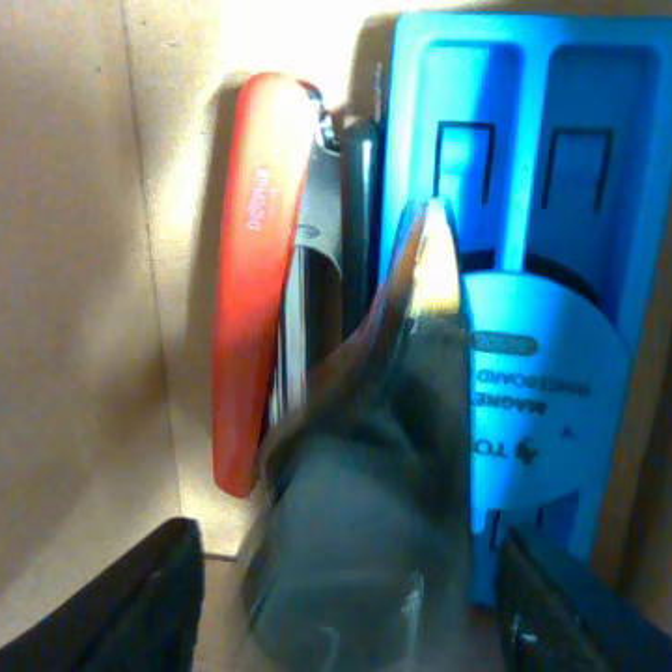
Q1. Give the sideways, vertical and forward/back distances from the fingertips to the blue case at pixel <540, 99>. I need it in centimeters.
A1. 3.6 right, 6.3 up and 4.6 forward

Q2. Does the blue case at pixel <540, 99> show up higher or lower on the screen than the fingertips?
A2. higher

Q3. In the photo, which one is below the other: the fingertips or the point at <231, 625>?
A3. the point at <231, 625>

